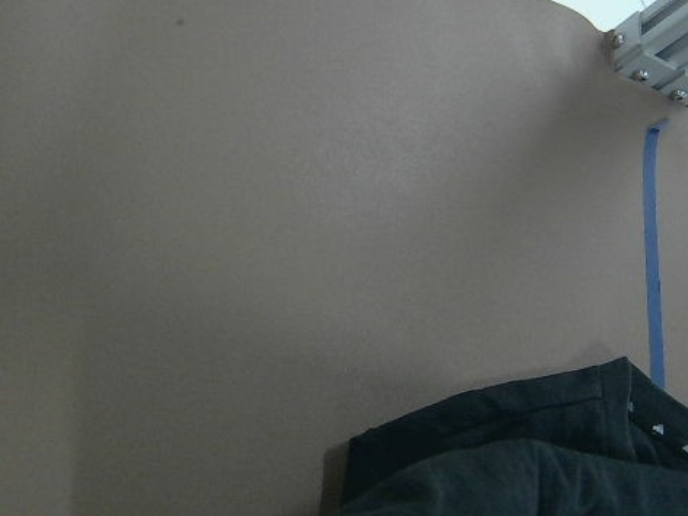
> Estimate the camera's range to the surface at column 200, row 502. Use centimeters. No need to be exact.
I'd say 24 centimeters.
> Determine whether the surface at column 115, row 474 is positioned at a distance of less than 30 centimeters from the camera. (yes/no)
yes
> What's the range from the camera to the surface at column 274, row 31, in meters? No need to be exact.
Approximately 0.32 meters.
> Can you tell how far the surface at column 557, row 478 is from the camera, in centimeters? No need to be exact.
I'd estimate 28 centimeters.
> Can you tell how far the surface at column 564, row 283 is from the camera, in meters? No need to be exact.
Its depth is about 0.34 meters.
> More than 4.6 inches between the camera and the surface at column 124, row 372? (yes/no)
yes
